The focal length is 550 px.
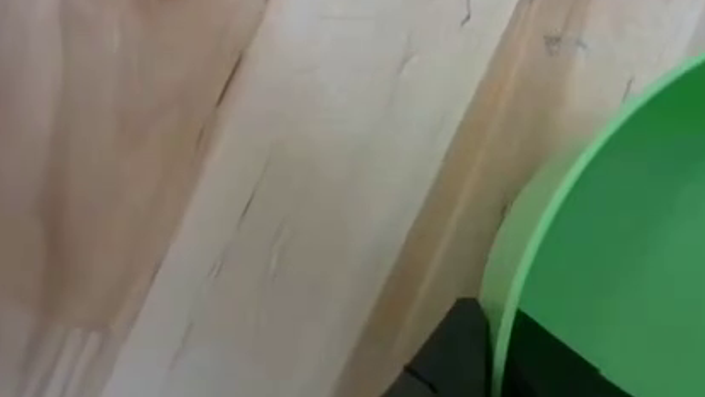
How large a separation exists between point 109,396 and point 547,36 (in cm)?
13.6

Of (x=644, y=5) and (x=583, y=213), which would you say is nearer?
(x=583, y=213)

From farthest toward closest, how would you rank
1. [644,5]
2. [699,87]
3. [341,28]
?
[644,5], [341,28], [699,87]

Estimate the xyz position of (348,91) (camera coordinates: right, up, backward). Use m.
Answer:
(0.000, 0.025, -0.130)

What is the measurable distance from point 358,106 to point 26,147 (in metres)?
0.066

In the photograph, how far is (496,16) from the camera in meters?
0.138

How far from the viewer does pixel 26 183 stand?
115 millimetres

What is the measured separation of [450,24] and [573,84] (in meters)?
0.040

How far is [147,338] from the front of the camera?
125 millimetres

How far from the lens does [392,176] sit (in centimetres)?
13.6

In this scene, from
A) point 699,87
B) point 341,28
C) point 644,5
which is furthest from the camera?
point 644,5

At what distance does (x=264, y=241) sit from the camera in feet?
0.425

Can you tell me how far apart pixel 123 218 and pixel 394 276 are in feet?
0.205

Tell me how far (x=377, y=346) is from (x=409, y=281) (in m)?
0.019

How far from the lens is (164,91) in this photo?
12.0 cm

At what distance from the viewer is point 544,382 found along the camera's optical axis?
0.224 feet

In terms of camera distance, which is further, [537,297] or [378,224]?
[378,224]

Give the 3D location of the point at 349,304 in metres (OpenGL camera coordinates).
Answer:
(0.000, -0.026, -0.138)

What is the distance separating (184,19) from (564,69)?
3.75 inches

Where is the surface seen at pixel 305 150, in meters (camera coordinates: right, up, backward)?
(-0.010, 0.011, -0.130)

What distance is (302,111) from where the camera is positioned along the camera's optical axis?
0.128m

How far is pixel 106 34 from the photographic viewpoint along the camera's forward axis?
0.116 m

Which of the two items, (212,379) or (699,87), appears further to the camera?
(212,379)
